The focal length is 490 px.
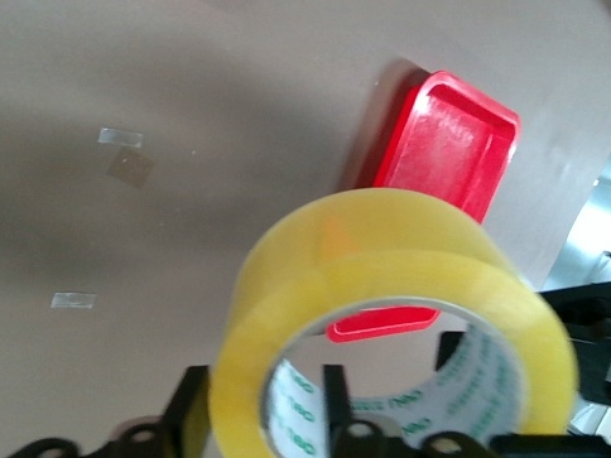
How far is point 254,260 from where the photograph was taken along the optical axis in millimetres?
171

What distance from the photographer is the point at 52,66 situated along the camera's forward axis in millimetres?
299

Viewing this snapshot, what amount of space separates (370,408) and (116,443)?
5.08 inches

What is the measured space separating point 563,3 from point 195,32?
0.593 meters

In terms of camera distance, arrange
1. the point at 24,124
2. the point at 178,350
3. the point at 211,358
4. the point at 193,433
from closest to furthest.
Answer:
the point at 193,433
the point at 24,124
the point at 178,350
the point at 211,358

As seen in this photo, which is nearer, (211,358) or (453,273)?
(453,273)

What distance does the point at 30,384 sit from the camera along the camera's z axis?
384 mm

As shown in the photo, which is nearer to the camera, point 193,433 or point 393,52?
point 193,433

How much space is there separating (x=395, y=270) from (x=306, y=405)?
0.083 meters

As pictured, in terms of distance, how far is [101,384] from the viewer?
1.413ft

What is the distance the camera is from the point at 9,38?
277 millimetres

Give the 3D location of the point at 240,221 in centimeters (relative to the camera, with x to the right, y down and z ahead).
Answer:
(-6.1, -0.7, 45.7)

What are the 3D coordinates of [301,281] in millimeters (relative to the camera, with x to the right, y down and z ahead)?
(-1, 15, 140)

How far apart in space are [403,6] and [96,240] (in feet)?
1.188

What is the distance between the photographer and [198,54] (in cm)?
36.0

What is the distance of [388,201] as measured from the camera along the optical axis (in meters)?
0.168

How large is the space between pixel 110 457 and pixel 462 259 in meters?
0.103

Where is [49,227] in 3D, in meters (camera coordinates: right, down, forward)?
(-0.180, -0.001, 0.341)

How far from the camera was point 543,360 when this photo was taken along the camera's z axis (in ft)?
0.507

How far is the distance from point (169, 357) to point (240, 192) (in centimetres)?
17.4

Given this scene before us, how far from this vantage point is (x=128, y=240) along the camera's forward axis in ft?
1.268

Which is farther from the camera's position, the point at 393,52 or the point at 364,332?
the point at 364,332

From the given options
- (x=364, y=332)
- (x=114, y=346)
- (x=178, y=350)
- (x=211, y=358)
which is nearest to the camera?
(x=114, y=346)
